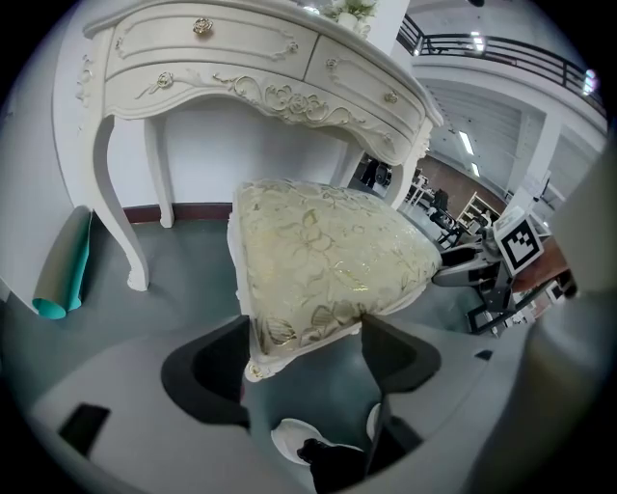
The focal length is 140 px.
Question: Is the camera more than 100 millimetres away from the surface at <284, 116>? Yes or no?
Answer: Yes.

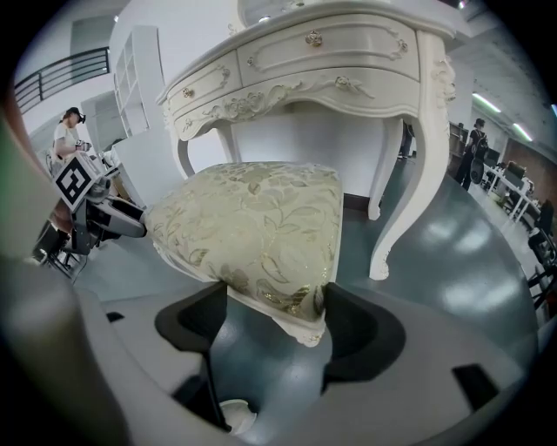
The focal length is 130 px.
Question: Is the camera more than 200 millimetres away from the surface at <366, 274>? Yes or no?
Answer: Yes.

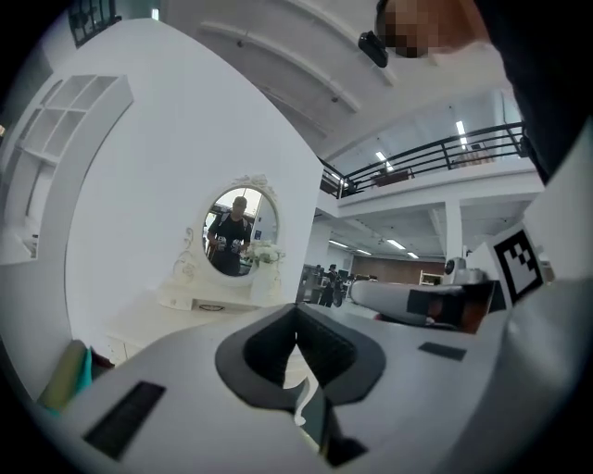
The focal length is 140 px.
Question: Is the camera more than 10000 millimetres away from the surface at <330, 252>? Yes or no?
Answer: No.

